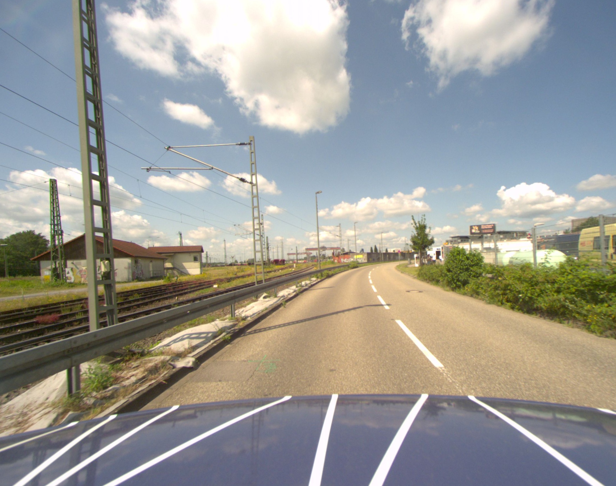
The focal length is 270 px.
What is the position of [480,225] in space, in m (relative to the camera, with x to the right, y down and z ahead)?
(22.07, -2.30, 31.85)

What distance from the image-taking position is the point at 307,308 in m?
9.28

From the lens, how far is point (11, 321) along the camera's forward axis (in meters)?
12.4

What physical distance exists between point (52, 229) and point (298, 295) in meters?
35.4

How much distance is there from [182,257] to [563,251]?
197 ft

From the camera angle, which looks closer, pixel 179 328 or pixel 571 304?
pixel 179 328

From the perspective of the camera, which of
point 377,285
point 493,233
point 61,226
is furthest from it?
point 61,226

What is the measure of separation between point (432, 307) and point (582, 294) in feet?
12.9

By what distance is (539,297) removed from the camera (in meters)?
5.83

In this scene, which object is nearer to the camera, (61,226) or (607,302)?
(607,302)

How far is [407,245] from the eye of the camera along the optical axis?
28.6 m

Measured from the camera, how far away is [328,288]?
15.2 meters

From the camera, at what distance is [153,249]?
187 ft

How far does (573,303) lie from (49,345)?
12.8m

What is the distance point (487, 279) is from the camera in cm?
914

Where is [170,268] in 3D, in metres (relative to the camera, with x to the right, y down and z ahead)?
(-27.44, 5.32, 56.86)

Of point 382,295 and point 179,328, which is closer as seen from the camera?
point 179,328

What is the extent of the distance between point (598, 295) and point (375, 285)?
11.5 m

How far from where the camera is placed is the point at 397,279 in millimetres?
19892

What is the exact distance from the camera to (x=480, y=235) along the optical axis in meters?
33.7

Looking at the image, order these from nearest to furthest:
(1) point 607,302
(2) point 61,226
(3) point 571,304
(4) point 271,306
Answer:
1. (1) point 607,302
2. (3) point 571,304
3. (4) point 271,306
4. (2) point 61,226

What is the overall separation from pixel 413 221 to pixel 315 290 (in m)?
18.3

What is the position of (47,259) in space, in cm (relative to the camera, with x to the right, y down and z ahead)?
(-3157, 217, 3612)
